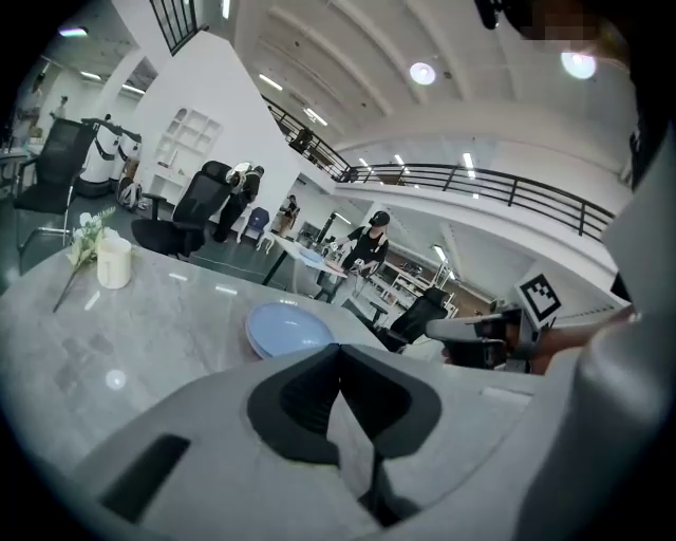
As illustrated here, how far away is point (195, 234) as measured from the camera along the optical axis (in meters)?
0.98

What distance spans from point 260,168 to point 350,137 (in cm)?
610.3

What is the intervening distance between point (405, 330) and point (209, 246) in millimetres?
2951

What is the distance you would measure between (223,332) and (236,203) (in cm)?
267.2

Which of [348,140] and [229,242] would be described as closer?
[229,242]

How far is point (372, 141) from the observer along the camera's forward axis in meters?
5.07

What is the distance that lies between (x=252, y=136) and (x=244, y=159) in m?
0.50

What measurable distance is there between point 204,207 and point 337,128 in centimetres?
843.4

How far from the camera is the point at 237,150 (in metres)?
2.44

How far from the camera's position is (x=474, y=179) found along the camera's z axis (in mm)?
2468

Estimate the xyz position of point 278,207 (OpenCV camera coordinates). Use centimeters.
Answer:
(-140.2, -135.4, 347.5)

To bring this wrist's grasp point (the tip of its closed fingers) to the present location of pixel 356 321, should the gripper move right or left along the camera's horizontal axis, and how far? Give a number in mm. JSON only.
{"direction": "right", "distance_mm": 86}

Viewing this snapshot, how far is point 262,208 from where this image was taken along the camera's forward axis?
325.2 centimetres

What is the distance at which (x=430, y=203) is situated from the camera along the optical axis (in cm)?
272.5

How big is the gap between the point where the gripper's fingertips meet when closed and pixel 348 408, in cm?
34.3

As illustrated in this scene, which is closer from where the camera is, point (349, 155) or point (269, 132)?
point (269, 132)

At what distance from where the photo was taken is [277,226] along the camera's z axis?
5410 mm

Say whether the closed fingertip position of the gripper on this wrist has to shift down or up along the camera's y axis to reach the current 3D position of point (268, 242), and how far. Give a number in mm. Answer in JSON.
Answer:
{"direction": "up", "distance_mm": 567}

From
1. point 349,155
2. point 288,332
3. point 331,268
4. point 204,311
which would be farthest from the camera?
point 349,155

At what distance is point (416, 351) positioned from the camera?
1.09 metres

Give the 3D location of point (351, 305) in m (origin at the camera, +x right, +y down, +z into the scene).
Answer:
(0.292, 0.920, 3.537)

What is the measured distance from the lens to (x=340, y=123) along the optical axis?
6.07m

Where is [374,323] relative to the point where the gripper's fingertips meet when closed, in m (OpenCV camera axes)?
(0.367, 0.556, 1.468)

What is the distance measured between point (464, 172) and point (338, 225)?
503.2 centimetres

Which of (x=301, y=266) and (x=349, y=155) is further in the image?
(x=349, y=155)

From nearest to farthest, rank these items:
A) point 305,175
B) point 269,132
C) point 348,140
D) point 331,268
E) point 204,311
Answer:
point 204,311
point 331,268
point 269,132
point 305,175
point 348,140

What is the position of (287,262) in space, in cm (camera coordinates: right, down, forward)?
(-118.6, -6.7, 363.9)
